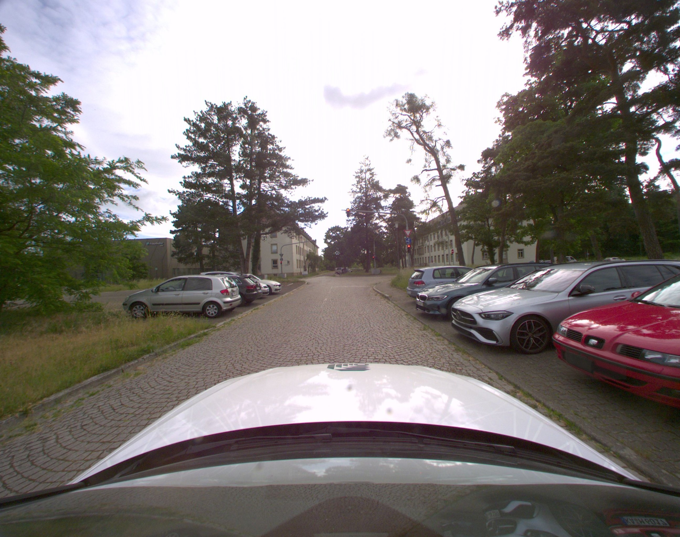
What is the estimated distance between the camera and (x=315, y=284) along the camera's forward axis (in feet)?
88.5

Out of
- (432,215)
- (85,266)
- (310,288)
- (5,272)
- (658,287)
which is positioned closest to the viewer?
(658,287)

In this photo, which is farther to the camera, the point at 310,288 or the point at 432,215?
the point at 432,215

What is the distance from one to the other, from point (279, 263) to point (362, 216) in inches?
849

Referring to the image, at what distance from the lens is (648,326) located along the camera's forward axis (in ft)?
8.73

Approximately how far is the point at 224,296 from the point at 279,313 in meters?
2.03

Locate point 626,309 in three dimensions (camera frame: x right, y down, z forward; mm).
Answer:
(3542, 519, 3194)

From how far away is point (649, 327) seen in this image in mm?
2644

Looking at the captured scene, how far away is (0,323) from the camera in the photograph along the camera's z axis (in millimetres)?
6907

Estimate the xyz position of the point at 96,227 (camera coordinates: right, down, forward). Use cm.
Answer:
(-817, -127, 838)

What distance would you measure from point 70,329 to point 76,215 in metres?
4.81

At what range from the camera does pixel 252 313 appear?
10346mm

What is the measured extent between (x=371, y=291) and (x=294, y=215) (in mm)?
14314

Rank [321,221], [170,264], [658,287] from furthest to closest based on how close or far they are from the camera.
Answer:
[170,264] > [321,221] > [658,287]

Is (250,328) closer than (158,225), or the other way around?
(250,328)

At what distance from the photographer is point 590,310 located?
344cm

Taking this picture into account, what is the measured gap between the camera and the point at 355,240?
54147 millimetres

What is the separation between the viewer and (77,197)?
25.3 ft

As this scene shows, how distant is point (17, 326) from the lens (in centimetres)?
701

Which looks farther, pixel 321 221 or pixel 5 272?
pixel 321 221

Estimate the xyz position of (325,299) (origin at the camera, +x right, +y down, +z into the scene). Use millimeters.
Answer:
(-966, 1635, 13084)

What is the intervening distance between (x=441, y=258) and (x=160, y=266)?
7159cm

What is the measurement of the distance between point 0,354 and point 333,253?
2440 inches
